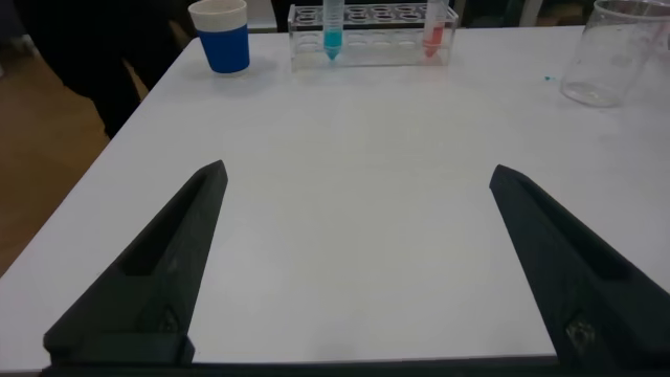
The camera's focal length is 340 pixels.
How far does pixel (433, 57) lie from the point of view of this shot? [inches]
20.2
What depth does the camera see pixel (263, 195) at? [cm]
31.8
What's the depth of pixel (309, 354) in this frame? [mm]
213
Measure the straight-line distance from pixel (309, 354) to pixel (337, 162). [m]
0.190
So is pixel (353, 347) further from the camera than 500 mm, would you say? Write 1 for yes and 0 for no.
0
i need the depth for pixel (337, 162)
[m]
0.350
